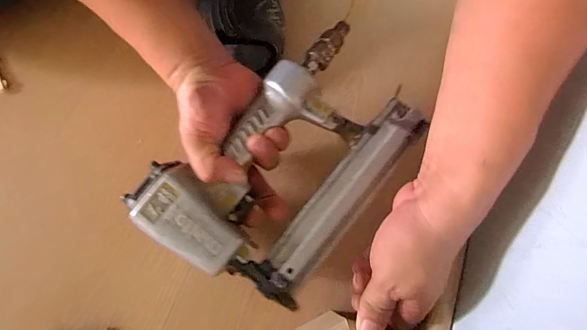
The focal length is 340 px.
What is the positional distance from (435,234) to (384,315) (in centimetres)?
8.0

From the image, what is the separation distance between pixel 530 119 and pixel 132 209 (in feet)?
0.96

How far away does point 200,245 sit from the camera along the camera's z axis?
0.27 meters

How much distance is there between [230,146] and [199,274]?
13.8cm

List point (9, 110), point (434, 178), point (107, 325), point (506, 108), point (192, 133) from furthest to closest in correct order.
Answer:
point (9, 110) > point (107, 325) > point (192, 133) > point (434, 178) > point (506, 108)

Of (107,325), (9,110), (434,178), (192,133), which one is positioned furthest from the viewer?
(9,110)

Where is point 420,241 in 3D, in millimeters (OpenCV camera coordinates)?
(82, 50, 225)

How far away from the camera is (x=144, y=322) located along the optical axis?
31.8cm

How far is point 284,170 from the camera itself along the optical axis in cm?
37.9

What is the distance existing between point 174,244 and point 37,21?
1.157 ft

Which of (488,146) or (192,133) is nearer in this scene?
(488,146)

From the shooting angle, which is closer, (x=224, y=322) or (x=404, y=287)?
(x=404, y=287)

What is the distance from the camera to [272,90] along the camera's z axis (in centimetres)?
30.1

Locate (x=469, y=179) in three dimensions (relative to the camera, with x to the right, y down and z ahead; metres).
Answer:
(0.110, 0.009, 0.218)

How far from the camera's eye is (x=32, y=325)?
31.9cm

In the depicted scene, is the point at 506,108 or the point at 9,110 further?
the point at 9,110

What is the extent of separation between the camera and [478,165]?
0.22 meters

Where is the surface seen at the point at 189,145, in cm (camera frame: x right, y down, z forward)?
(-8.6, -1.6, 28.0)

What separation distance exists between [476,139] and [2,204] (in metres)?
0.46

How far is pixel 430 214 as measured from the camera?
226 millimetres

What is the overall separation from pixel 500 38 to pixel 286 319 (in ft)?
0.95

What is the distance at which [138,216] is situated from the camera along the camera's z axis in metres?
0.27

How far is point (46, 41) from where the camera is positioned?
0.41 meters
